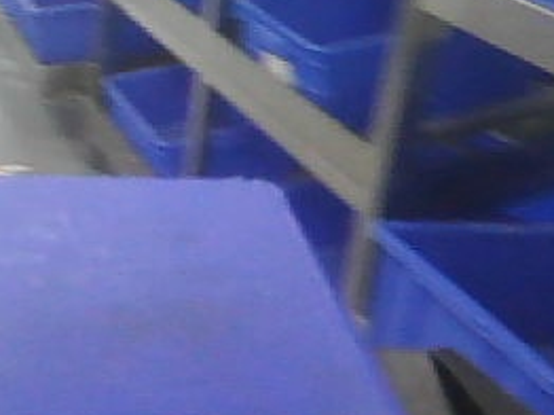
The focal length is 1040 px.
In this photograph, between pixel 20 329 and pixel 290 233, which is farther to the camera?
pixel 290 233

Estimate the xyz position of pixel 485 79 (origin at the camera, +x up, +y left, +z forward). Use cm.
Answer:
(19.3, -30.6, 162.0)

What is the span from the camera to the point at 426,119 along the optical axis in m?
1.522

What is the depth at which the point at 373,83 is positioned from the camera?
1.680 metres

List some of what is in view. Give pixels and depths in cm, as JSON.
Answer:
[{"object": "plain blue plastic block", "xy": [130, 367], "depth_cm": 8.2}]

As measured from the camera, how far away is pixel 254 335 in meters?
0.088

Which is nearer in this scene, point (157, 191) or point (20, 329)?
point (20, 329)

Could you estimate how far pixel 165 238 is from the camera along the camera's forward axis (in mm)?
104

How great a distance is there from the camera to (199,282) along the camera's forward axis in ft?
0.315

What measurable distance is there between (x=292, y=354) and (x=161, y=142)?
2.154 m

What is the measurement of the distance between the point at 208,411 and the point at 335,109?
1602 millimetres

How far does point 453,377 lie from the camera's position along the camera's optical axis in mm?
113

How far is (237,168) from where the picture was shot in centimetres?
214.8

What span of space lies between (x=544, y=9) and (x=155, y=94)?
56.19 inches

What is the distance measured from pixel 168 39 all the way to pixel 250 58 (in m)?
0.357

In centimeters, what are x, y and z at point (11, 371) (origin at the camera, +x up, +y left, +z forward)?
(-1.3, 2.0, 8.0)

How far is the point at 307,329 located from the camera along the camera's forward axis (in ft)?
0.297
